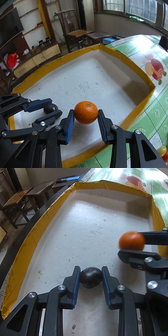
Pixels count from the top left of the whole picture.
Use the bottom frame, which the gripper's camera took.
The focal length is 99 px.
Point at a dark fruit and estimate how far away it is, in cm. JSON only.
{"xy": [90, 277], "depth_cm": 10.4}
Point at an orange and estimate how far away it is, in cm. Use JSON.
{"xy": [131, 240], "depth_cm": 11.0}
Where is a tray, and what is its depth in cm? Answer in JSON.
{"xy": [32, 237], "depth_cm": 12.1}
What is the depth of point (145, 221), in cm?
17.9
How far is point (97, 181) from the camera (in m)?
0.184
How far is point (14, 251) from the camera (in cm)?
15.3
